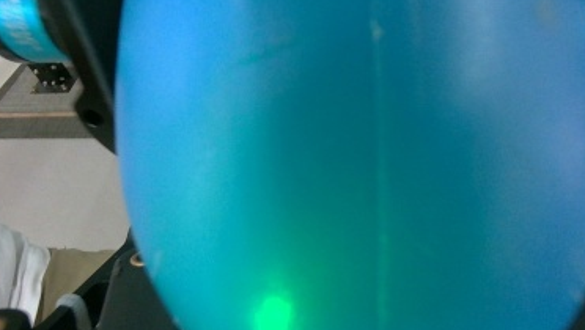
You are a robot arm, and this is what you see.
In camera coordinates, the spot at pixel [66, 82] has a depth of 5.0 feet.
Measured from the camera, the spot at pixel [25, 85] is 5.2 feet away.
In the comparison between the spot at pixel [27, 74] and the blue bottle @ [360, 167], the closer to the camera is the blue bottle @ [360, 167].
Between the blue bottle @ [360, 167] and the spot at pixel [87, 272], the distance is 1.5 feet.
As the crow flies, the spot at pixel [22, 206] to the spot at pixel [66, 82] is 2.1 feet.
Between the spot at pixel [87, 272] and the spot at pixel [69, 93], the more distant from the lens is the spot at pixel [69, 93].
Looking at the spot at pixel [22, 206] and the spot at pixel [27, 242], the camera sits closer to the spot at pixel [27, 242].
